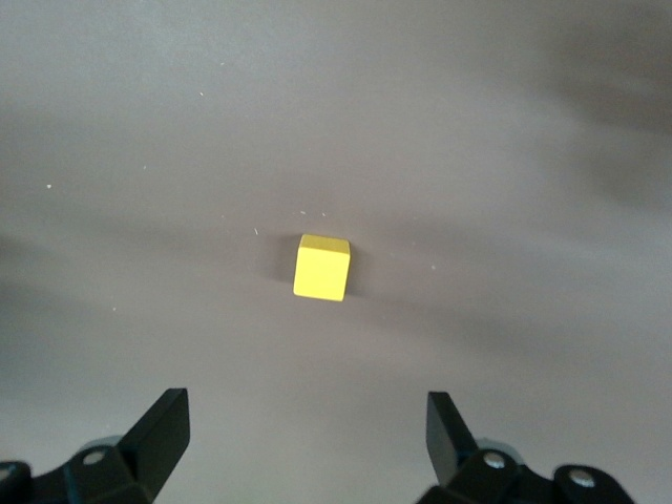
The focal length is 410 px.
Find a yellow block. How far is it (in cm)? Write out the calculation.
Position in the image: (322, 268)
Edge pixels: (296, 263), (349, 272)
Apparent span = sqrt((349 - 296)^2 + (272 - 263)^2) = 54 px
Actual span ≈ 5.1 cm
Depth = focal length * actual span / apparent span = 410 * 5.1 / 54 = 38.7 cm
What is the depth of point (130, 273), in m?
0.448
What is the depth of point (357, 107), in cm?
39.0
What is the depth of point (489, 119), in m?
0.390
